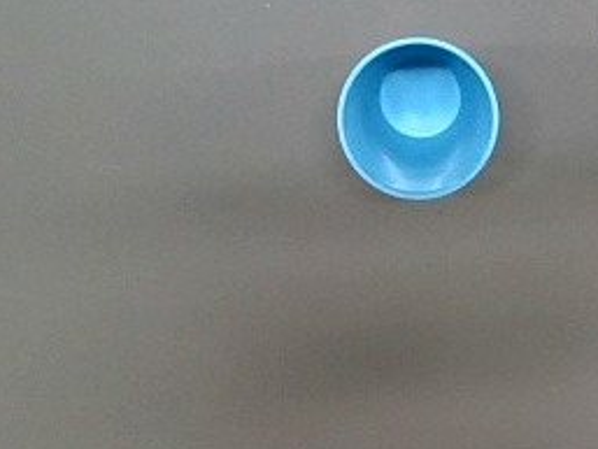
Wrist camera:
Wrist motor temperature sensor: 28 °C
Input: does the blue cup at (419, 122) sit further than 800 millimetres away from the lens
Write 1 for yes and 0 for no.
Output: 0
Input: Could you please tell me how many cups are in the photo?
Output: There is one cup in the photo.
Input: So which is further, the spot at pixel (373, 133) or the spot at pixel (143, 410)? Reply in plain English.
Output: the spot at pixel (143, 410)
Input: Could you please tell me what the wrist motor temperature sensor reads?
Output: The wrist motor temperature sensor reads 28 °C.
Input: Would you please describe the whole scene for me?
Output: A round blue cup sits on a plain grey surface, seen from above so that its open top and inside are visible. It is in the upper right part of the view, and the rest of the surface is empty apart from some soft shadows.
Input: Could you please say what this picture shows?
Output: The picture shows a blue cup on a plain grey surface, viewed from above.
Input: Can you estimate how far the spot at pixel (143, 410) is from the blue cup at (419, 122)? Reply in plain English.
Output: ~257 millimetres
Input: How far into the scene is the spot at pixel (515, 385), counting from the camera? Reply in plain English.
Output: It's 567 millimetres away.
